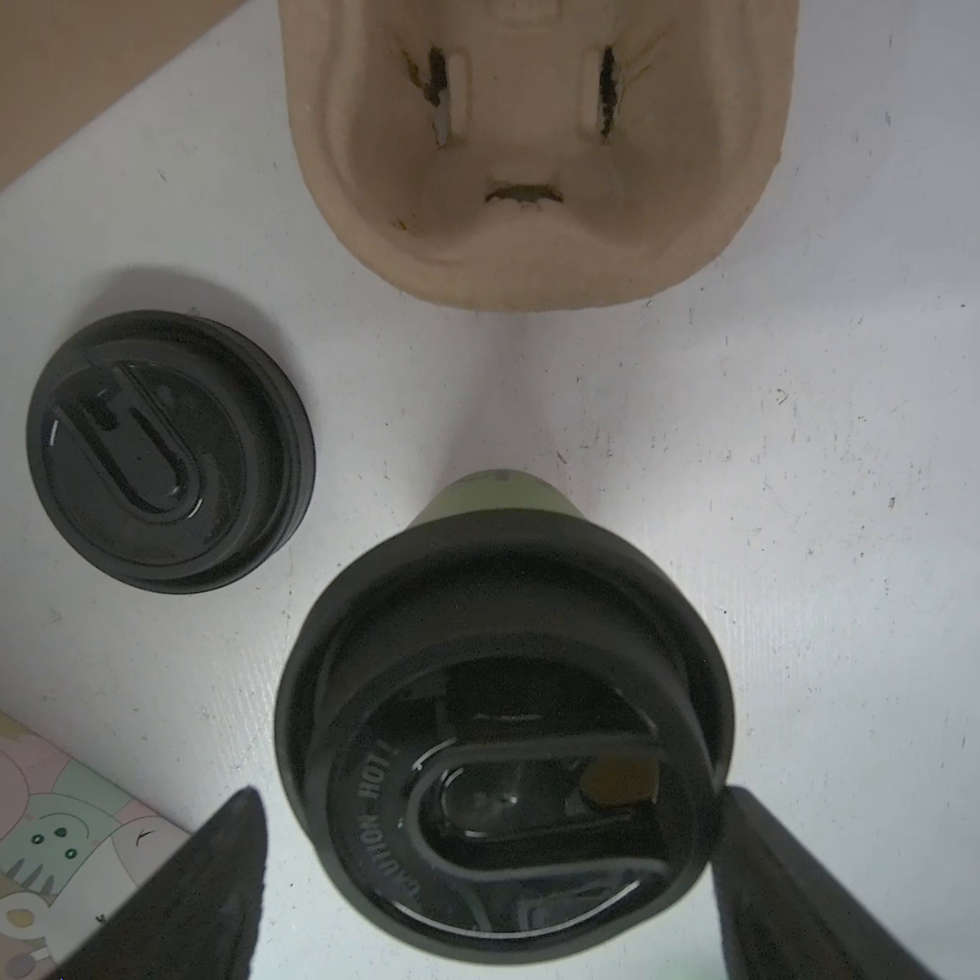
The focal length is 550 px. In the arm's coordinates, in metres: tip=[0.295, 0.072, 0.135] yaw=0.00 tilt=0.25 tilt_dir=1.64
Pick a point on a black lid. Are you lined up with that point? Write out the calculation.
Black lid: pixel (172, 461)
Going straight down, the gripper lands at: (474, 822)
Error right in the picture ≈ -0.093 m
Error up in the picture ≈ 0.045 m
Picture right, in the arm's axes = (cos(yaw), sin(yaw)) = (cos(0.00), sin(0.00)) = (1.000, 0.000)
Picture up, in the arm's axes = (-sin(yaw), cos(yaw)) = (0.000, 1.000)
Move = error right · picture right + error up · picture up = -0.093 · (1.000, 0.000) + 0.045 · (0.000, 1.000) = (-0.093, 0.045) m
New position = tip + move = (0.295, 0.072) + (-0.093, 0.045) = (0.202, 0.117) m
Distance to move = √((-0.093)² + 0.045²) = 0.103 m
Lined up (within 0.02 m)? 0.103 ≥ 0.02, so no
